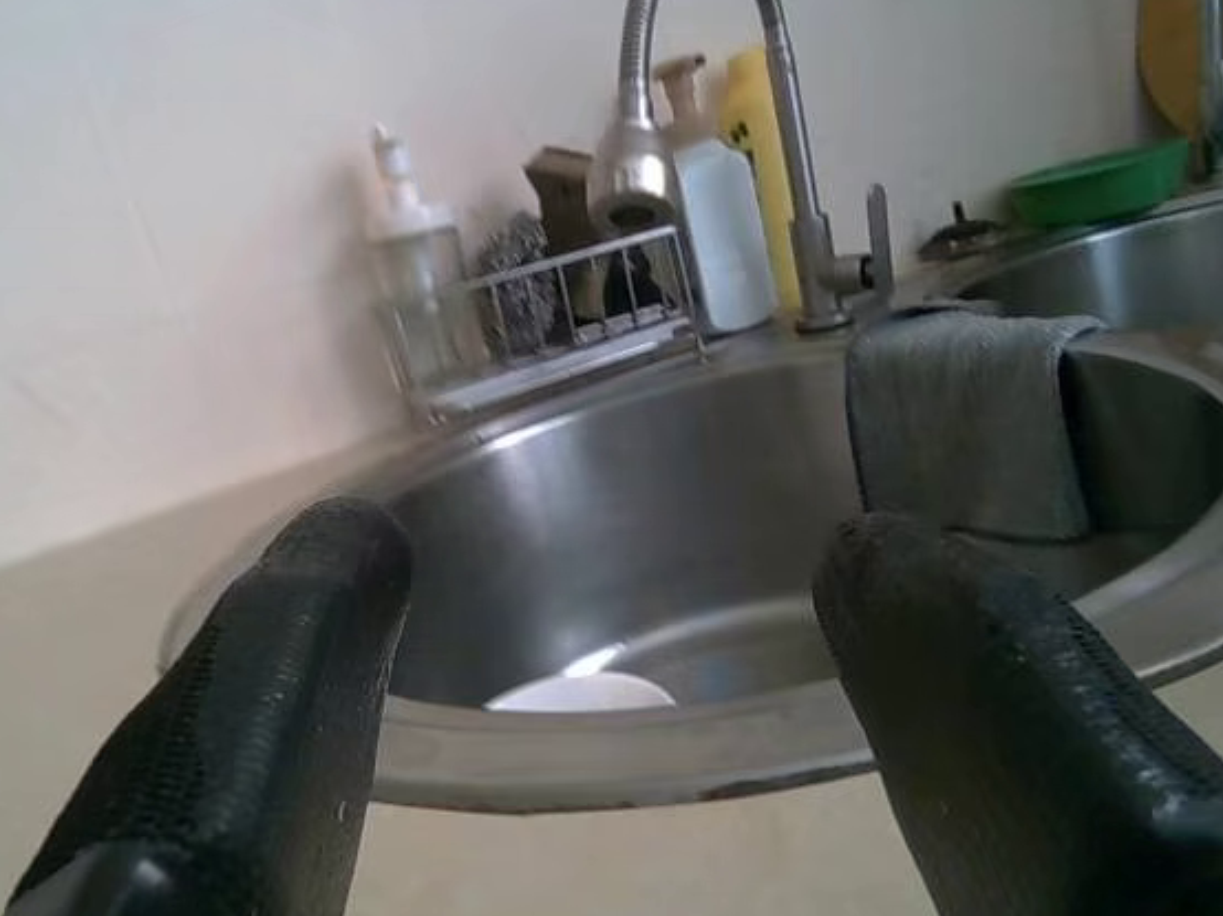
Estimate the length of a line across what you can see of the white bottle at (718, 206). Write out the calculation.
Physical size ~ 18.8 cm
Endpoints: (688, 56), (743, 329)
Size in the image = sqrt((743 - 688)**2 + (329 - 56)**2) = 278 px
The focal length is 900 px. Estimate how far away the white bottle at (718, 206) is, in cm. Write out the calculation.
Depth = focal length * physical size / size in the image = 900 * 18.8 / 278 = 60.9 cm
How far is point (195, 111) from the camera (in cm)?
53.9
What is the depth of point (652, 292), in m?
0.604
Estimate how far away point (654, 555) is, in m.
0.561
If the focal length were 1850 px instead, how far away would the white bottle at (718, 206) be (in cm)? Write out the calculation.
Depth = focal length * physical size / size in the image = 1850 * 18.8 / 278 = 125.1 cm
